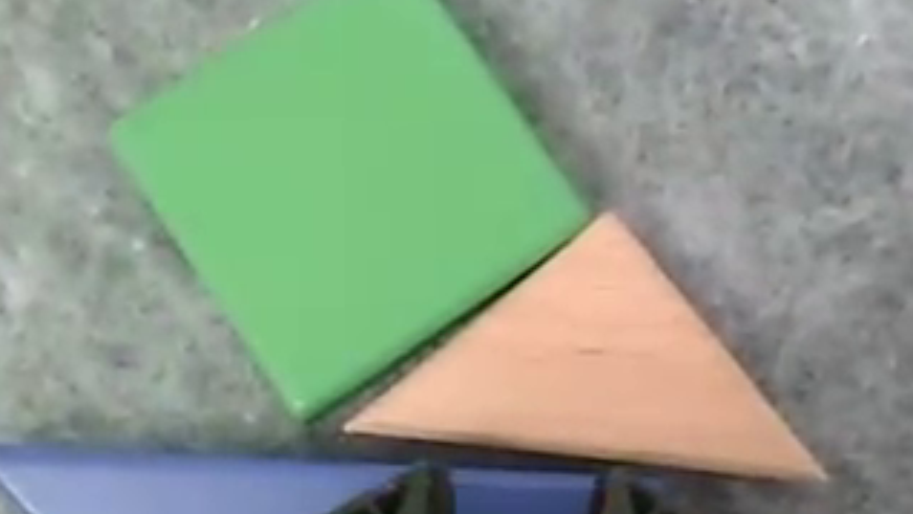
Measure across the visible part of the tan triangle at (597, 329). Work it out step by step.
Actual size ≈ 2.5 cm
Edges: (583, 456), (610, 214)
Size in the image = √((610 − 583)² + (456 − 214)²) = 244 px
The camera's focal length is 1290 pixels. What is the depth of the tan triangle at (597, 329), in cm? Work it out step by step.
Depth = focal length × actual size ÷ size in the image = 1290 × 2.5 ÷ 244 = 13.2 cm
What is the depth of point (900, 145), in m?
0.142
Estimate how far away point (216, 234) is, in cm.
13.0
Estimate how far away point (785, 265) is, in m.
0.140
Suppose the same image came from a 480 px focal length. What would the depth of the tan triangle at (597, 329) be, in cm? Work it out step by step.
Depth = focal length × actual size ÷ size in the image = 480 × 2.5 ÷ 244 = 4.9 cm
